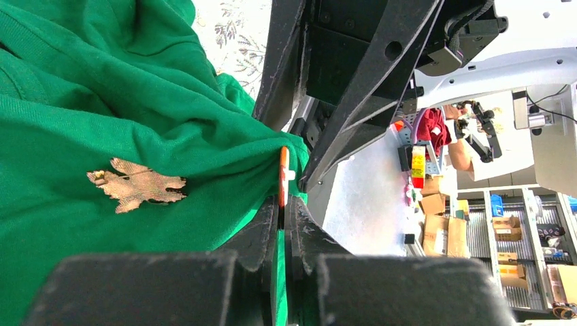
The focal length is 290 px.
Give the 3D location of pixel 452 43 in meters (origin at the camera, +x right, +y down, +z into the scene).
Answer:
(0.134, -0.102, 0.240)

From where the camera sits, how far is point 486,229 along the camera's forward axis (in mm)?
3718

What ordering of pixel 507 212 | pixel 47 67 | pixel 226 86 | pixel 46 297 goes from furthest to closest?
pixel 507 212
pixel 226 86
pixel 47 67
pixel 46 297

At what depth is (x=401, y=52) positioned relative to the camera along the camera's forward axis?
0.137 meters

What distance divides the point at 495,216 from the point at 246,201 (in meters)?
4.429

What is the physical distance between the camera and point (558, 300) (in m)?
2.590

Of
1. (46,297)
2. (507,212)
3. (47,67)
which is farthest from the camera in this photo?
(507,212)

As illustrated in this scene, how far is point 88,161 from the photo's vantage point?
0.468 feet

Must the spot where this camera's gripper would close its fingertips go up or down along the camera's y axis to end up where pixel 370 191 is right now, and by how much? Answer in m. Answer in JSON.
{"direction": "down", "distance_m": 0.036}

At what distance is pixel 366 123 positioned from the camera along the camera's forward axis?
0.185 metres

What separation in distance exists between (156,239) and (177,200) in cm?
2.2

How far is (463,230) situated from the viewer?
136.3cm

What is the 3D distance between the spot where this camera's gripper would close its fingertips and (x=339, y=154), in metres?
0.045

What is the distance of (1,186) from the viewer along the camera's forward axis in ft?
0.427

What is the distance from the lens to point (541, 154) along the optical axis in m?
0.870

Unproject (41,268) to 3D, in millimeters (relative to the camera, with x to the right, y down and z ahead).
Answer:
(-119, 49, 139)

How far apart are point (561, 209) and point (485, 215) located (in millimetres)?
753

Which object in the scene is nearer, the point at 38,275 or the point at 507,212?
the point at 38,275

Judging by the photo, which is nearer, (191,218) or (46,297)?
(46,297)

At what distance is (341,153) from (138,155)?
0.107 meters

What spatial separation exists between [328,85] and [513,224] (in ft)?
14.269

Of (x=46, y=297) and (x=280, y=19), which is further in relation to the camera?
(x=280, y=19)

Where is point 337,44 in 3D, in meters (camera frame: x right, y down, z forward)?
(0.028, -0.072, 0.173)

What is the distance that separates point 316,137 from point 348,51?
26.6cm

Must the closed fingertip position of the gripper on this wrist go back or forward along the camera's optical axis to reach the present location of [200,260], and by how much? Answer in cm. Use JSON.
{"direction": "back", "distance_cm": 11.6}

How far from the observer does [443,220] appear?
4.684ft

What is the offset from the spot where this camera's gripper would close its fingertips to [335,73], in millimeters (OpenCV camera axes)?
(31, -78, 38)
